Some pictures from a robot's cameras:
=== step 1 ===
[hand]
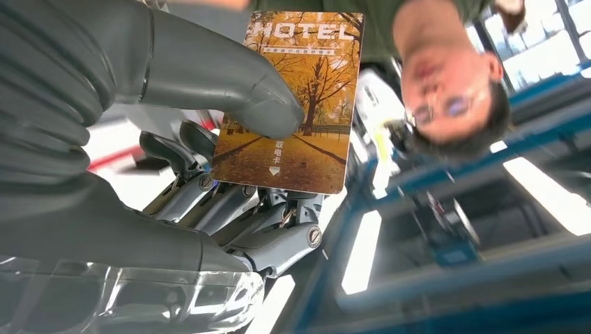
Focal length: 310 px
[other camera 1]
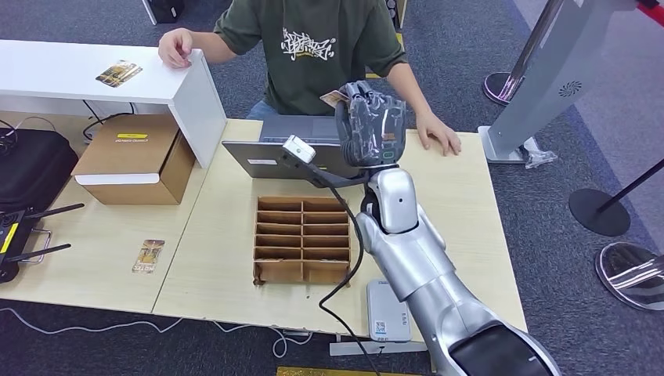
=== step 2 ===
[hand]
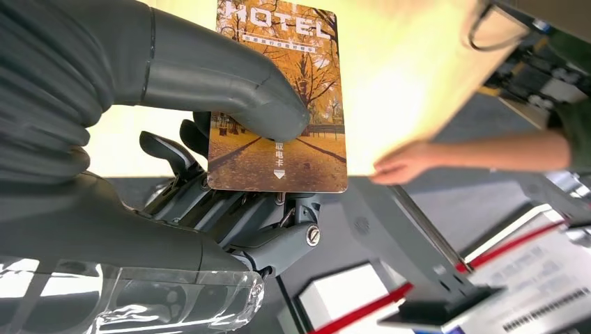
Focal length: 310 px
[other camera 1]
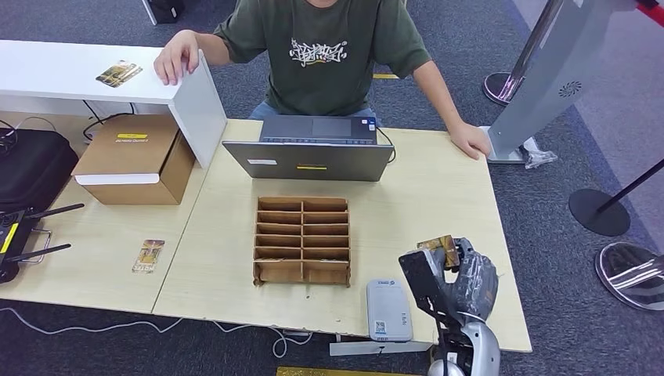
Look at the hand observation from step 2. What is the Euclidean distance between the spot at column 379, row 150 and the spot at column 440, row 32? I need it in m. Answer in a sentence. Going straight from the spot at column 379, row 150 to the spot at column 440, row 32 covers 0.26 m.
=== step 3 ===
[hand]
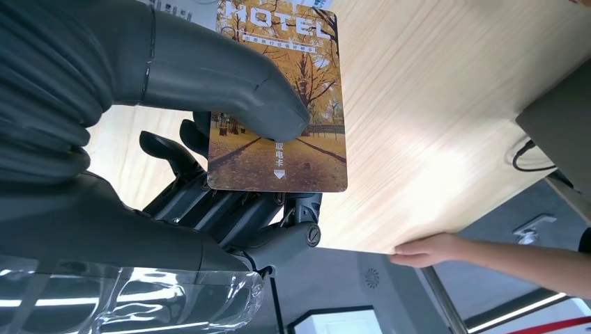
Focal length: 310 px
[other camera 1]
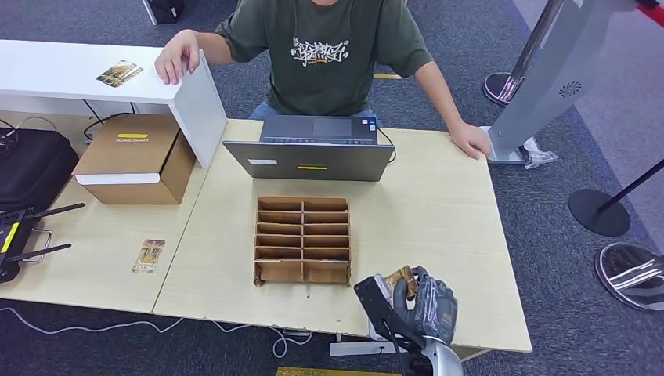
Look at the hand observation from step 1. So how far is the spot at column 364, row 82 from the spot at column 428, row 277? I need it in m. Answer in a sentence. The segment joining the spot at column 364, row 82 and the spot at column 428, row 277 has a length of 1.53 m.
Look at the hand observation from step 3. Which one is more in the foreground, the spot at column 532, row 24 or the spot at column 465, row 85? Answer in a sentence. Of the spot at column 532, row 24 and the spot at column 465, row 85, the one in front from the camera's view is the spot at column 532, row 24.
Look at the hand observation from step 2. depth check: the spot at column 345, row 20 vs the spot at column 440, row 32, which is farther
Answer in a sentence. Of the spot at column 345, row 20 and the spot at column 440, row 32, the one sitting further away is the spot at column 440, row 32.
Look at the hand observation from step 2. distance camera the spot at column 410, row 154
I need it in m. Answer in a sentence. The spot at column 410, row 154 is at a depth of 0.63 m.
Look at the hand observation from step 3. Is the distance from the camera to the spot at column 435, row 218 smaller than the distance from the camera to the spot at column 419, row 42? no
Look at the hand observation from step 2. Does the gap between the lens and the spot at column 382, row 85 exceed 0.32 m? yes
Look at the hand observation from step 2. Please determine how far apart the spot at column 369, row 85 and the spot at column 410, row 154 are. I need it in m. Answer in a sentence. Going straight from the spot at column 369, row 85 to the spot at column 410, row 154 covers 0.25 m.
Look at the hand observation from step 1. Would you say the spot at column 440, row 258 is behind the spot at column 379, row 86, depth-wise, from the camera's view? yes
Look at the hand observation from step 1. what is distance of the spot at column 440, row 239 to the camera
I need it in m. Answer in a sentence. From where the picture was taken, the spot at column 440, row 239 is about 2.18 m away.
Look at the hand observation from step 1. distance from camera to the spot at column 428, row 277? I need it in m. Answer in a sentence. The spot at column 428, row 277 is at a depth of 2.32 m.
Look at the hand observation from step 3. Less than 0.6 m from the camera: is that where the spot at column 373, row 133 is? yes
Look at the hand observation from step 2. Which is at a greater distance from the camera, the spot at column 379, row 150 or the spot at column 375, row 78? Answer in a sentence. Ranking the spot at column 379, row 150 and the spot at column 375, row 78 by depth, the farther comes out as the spot at column 379, row 150.
